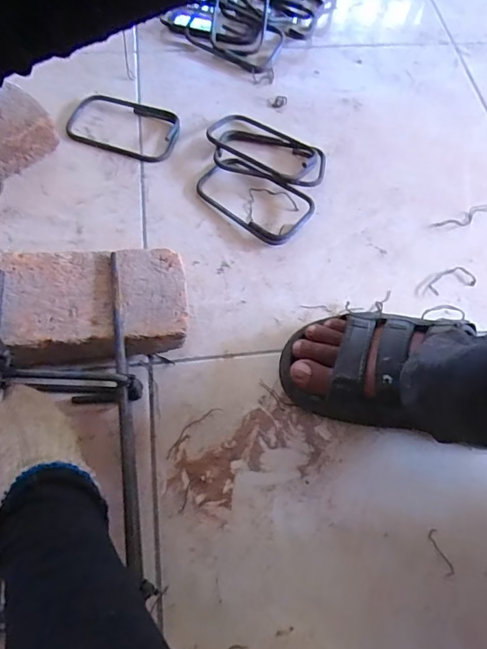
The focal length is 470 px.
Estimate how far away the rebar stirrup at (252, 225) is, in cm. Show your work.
Edges: (208, 169), (299, 229)
True size ≈ 13.2 cm
Size in pixels = √((299 − 208)² + (229 − 169)²) = 109 px
Depth = focal length × true size / size in pixels = 470 × 13.2 / 109 = 56.9 cm
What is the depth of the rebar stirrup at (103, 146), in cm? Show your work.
Edges: (72, 112), (176, 142)
True size ≈ 14.1 cm
Size in pixels = √((176 − 72)² + (142 − 112)²) = 108 px
Depth = focal length × true size / size in pixels = 470 × 14.1 / 108 = 61.4 cm
